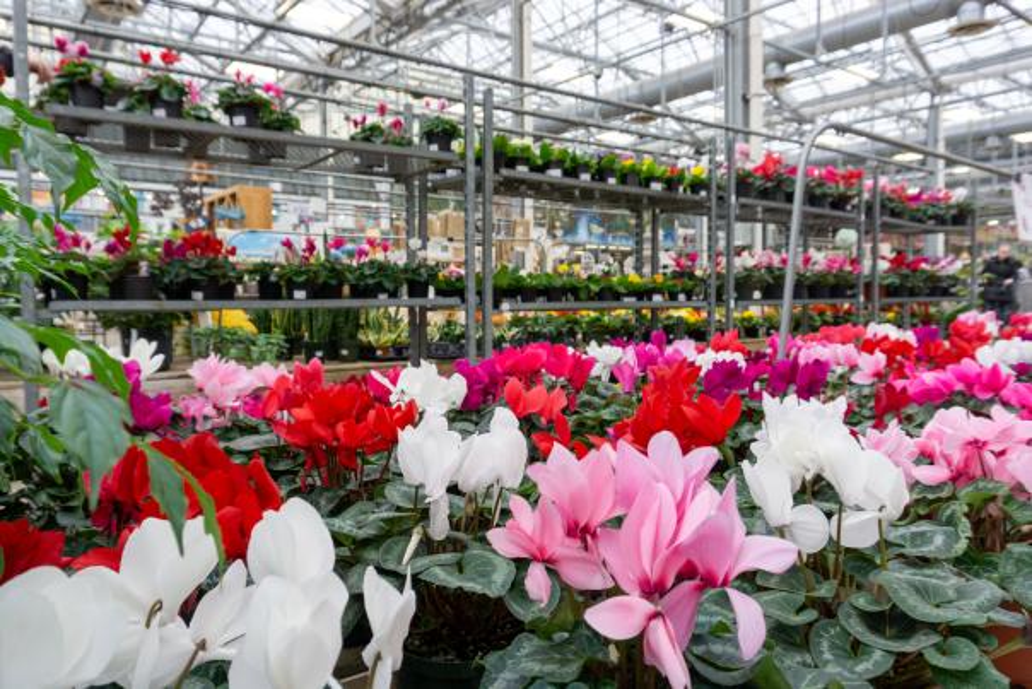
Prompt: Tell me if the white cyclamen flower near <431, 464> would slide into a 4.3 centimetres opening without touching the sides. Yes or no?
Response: Yes.

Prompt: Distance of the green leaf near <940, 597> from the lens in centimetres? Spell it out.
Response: Sixty centimetres.

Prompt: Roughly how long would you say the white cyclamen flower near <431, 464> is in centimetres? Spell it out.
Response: Seven centimetres.

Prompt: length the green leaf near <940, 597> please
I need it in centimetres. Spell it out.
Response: Six centimetres.

